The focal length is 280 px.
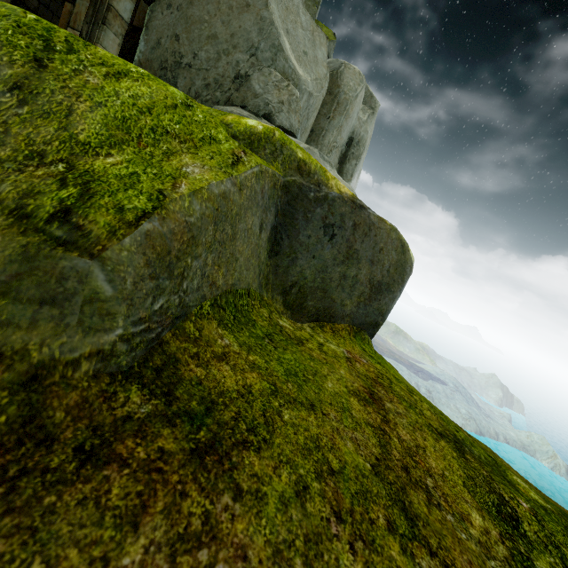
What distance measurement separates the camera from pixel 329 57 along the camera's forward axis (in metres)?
17.1

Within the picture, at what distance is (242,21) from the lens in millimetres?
6949

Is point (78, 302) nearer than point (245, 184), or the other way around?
point (78, 302)

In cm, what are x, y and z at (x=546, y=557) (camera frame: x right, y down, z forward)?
(114, 119, 123)

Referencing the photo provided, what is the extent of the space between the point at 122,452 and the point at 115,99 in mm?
1200

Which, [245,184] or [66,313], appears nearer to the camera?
[66,313]

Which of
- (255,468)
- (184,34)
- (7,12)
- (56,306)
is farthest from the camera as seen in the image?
(184,34)

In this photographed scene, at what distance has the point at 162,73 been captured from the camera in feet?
24.5

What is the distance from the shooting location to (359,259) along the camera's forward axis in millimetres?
2502

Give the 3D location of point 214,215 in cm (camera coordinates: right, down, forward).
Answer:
(-28, -28, 114)

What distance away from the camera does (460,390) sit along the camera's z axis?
58.0 metres

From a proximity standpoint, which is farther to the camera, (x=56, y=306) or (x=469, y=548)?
(x=469, y=548)

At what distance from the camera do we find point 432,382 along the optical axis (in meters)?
55.5

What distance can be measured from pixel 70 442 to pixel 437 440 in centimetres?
177

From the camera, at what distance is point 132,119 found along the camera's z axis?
1.10 metres

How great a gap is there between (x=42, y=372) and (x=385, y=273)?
2575mm

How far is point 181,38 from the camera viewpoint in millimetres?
7250

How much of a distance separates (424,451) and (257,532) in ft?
3.70

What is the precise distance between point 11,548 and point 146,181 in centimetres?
93

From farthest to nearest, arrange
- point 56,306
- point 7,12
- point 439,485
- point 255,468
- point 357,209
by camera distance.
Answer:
point 357,209 > point 439,485 > point 7,12 > point 255,468 > point 56,306

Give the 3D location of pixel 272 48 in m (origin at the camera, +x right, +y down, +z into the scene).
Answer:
(-0.30, -5.88, 7.08)

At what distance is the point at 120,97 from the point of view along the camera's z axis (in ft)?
3.61

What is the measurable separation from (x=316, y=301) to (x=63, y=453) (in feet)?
6.08
